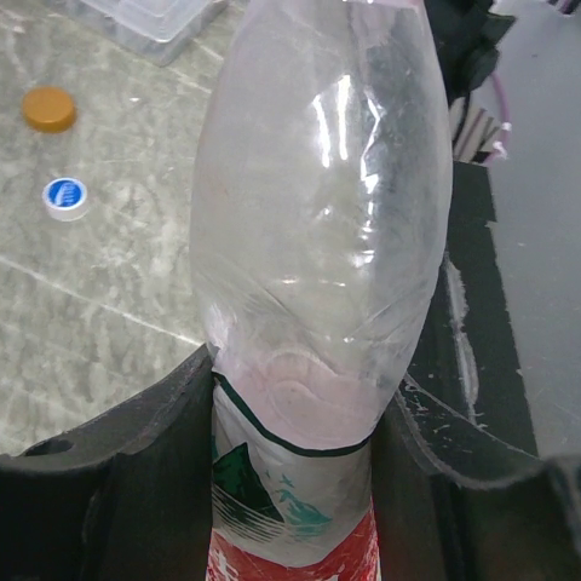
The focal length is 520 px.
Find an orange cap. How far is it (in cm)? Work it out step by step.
Pixel: (50, 114)
Edges: (22, 109), (75, 109)
Size in the image = 75 − 22 = 53 px
Actual size ≈ 4.1 cm
Distance from the camera = focal length × actual size / size in the image = 520 × 4.1 / 53 = 40.2 cm
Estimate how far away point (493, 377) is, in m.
0.425
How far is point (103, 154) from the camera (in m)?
0.427
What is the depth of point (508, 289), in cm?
46.9
